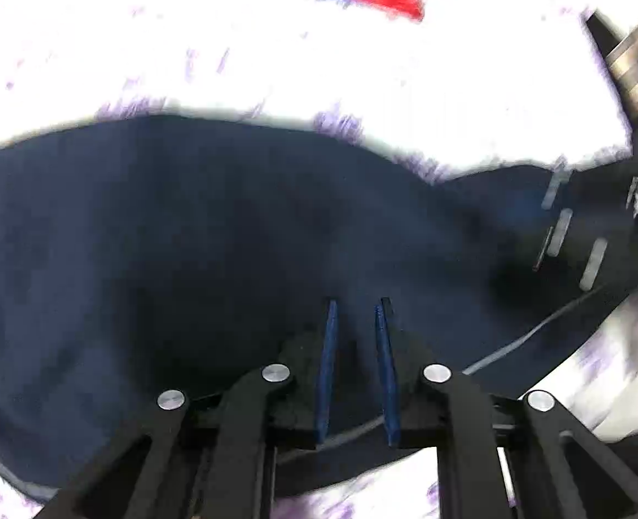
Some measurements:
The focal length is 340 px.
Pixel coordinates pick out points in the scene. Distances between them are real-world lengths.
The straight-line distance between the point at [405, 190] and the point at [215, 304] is 12 cm.
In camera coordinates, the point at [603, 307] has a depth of 23 cm.
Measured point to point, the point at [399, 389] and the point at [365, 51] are 30 cm apart.
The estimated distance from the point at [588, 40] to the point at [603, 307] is 81 cm.
